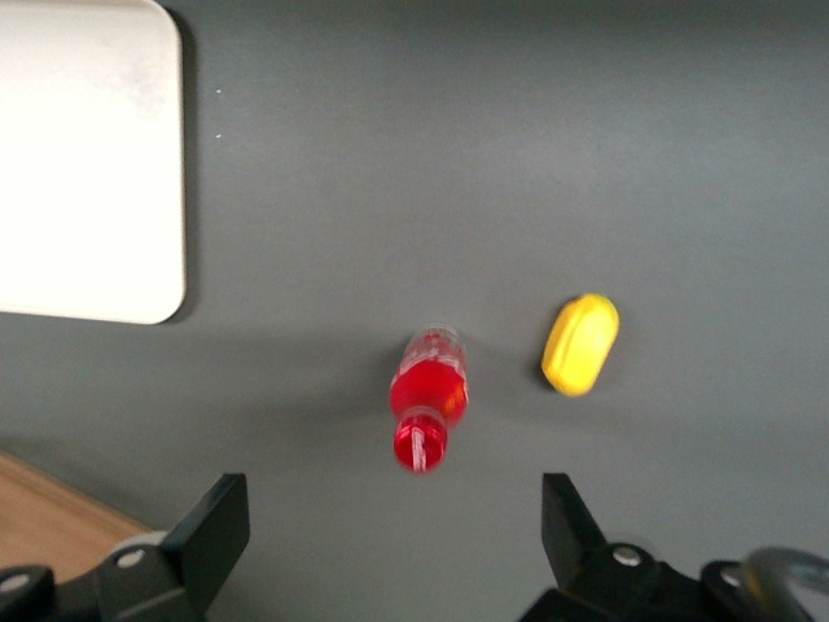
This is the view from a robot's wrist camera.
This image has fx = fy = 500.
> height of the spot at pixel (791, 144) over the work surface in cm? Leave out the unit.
0.0
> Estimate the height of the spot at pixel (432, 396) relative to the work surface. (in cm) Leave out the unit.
14.8
